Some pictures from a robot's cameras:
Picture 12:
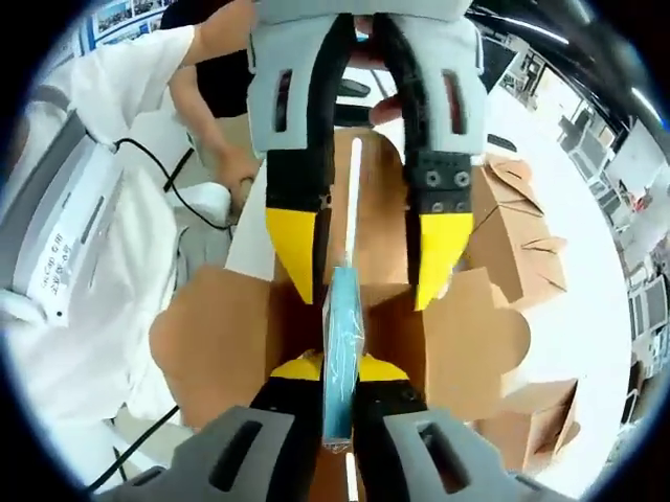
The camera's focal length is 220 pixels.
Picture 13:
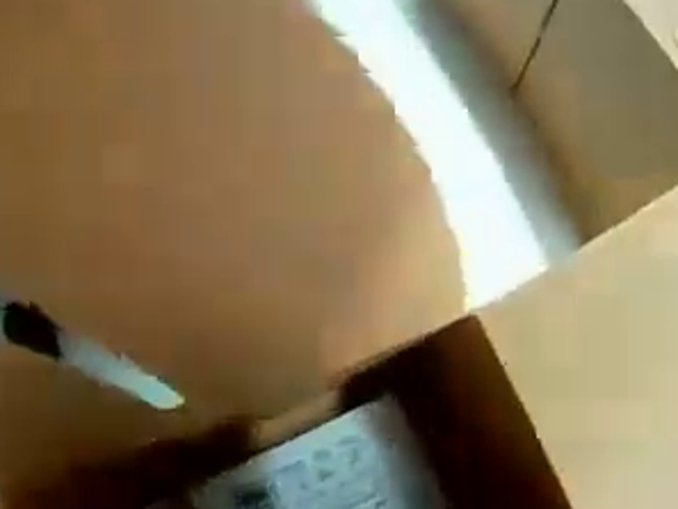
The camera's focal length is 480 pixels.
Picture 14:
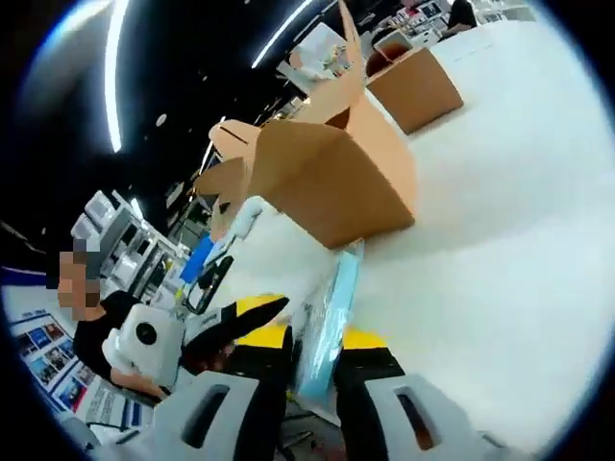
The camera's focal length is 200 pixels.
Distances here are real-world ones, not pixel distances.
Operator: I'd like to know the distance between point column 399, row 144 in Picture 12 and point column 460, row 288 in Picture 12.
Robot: The direct distance between point column 399, row 144 in Picture 12 and point column 460, row 288 in Picture 12 works out to 29.5 centimetres.
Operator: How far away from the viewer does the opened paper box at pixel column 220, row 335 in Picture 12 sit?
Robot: The opened paper box at pixel column 220, row 335 in Picture 12 is at a depth of 9.9 centimetres.
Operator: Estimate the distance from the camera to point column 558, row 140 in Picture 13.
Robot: From the lens, point column 558, row 140 in Picture 13 is about 17.0 centimetres away.
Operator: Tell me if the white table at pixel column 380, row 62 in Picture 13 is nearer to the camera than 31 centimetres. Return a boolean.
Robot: true
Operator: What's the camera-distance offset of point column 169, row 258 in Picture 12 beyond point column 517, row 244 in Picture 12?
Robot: The camera's distance to point column 169, row 258 in Picture 12 is greater than its distance to point column 517, row 244 in Picture 12 by 12.4 centimetres.
